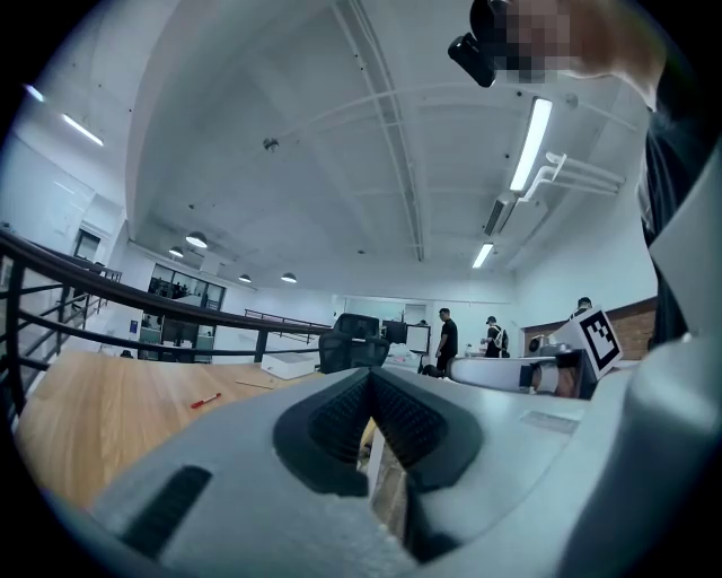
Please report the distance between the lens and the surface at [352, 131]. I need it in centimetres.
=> 196.1 cm
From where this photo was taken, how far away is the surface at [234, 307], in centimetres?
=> 582.0 cm
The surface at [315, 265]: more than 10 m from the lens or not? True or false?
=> false
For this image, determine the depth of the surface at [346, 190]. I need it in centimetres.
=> 309.4 cm
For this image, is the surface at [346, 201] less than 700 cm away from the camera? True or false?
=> true
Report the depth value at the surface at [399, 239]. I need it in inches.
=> 183.2 in
